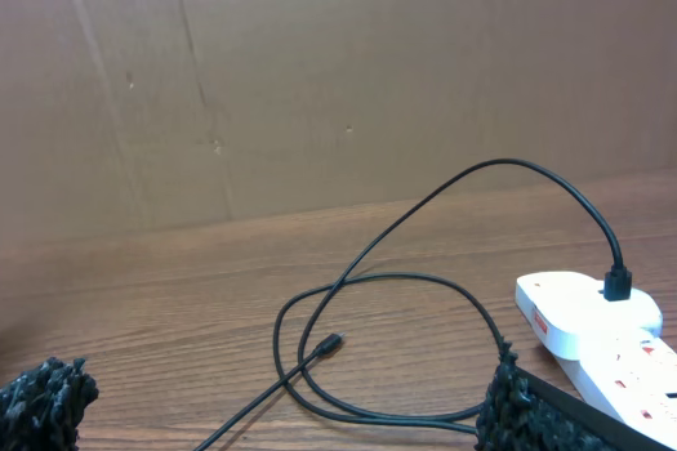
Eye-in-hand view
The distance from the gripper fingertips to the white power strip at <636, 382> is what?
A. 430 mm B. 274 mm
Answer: B. 274 mm
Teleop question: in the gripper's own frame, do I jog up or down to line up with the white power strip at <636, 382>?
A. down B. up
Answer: A. down
